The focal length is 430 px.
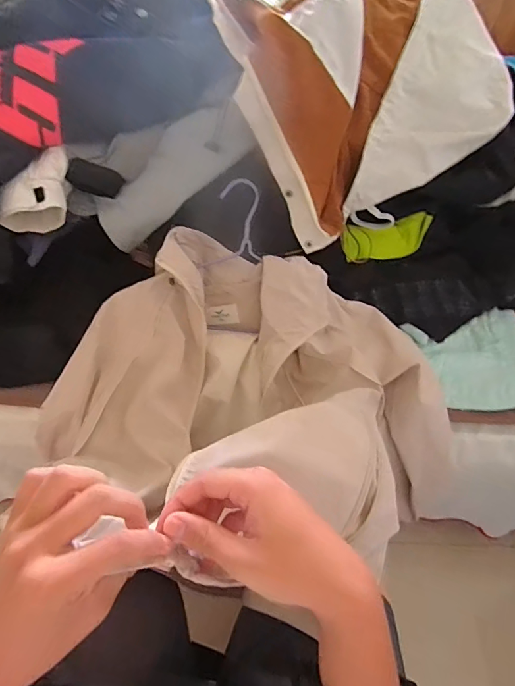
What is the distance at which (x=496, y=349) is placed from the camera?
2.526 ft

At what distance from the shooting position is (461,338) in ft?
2.60

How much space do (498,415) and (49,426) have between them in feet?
2.36

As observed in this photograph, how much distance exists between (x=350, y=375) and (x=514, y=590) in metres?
0.96

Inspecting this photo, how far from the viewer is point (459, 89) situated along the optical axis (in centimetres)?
64.1

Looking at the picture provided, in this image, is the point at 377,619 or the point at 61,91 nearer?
the point at 377,619

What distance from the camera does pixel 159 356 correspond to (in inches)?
26.25

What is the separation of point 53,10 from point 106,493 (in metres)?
0.78

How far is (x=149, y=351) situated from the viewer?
2.206 feet

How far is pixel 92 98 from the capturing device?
646 millimetres

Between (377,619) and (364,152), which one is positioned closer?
(377,619)

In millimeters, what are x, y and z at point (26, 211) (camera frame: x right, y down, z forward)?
(-339, -192, 632)

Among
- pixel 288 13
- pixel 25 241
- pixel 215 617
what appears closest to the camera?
pixel 215 617

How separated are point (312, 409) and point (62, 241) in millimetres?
523

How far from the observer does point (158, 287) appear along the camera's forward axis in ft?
2.22

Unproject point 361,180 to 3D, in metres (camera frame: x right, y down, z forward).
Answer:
(0.156, -0.245, 0.651)

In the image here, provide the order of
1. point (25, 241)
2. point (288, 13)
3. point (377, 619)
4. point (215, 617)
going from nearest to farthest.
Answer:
1. point (377, 619)
2. point (215, 617)
3. point (288, 13)
4. point (25, 241)

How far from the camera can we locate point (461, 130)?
64.3 centimetres

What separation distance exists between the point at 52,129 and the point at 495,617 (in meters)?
1.54

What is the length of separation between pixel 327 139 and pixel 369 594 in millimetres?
578

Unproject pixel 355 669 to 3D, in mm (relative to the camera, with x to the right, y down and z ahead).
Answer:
(61, 204, 269)

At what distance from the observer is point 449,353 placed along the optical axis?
737 mm

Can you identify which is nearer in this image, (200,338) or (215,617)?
(215,617)
